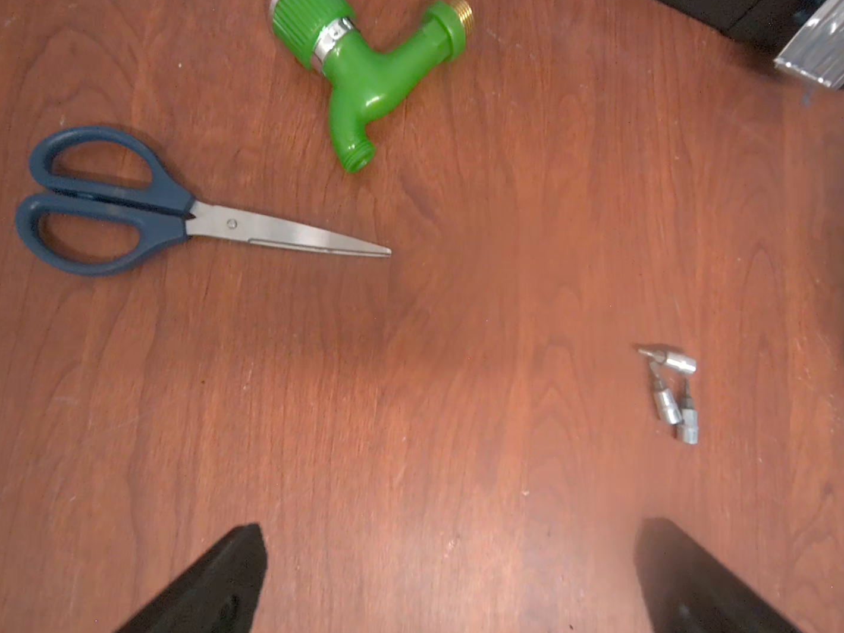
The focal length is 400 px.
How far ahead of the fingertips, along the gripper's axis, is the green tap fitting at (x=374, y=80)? 0.167 m
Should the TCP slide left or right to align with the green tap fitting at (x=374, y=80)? Left
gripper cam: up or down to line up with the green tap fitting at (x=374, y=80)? Up
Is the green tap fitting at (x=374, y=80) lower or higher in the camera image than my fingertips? Higher
